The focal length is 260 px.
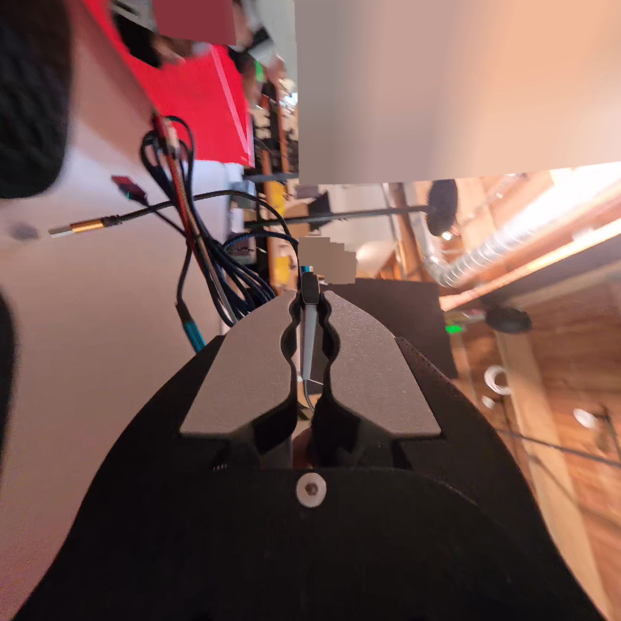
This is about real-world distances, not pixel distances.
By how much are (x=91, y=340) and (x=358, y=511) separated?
25.1 cm

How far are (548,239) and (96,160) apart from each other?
3.52 metres

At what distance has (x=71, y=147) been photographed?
207mm

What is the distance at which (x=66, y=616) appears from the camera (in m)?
0.04

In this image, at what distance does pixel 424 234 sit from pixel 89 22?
3.85 m

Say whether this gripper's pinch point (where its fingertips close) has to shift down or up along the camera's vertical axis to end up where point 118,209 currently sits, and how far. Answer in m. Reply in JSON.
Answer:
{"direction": "up", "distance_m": 0.092}

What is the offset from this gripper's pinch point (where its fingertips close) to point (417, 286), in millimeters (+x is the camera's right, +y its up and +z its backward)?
(310, 62, -611)

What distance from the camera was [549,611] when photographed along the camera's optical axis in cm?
3.7

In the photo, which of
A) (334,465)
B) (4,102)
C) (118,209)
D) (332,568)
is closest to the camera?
(332,568)

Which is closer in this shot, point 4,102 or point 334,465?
point 334,465

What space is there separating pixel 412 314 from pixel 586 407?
118.83 inches

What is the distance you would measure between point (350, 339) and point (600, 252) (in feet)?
6.91

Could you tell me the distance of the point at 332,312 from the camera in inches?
4.29

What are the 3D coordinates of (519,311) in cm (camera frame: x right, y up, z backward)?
(210.4, -1.1, -262.6)

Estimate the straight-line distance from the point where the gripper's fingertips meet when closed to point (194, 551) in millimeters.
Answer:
114

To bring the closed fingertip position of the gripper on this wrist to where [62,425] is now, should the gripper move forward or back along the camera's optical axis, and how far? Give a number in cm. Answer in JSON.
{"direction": "forward", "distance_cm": 3.8}

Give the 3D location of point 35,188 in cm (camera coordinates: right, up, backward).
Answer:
(-17.0, 7.5, -16.1)

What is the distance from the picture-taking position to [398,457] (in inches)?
2.40

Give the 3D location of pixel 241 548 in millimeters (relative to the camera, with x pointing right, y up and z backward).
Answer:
(-11, -39, -43)

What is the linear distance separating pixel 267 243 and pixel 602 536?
4.03 m

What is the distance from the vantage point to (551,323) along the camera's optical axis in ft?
8.89

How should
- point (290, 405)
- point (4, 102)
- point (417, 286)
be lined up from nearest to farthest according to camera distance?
point (290, 405) < point (4, 102) < point (417, 286)

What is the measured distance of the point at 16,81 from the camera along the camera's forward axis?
0.15 m

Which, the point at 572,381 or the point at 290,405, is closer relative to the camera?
the point at 290,405

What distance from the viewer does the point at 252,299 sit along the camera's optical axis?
19.2 centimetres

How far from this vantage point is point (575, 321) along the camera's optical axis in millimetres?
2467

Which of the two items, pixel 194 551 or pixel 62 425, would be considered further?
pixel 62 425
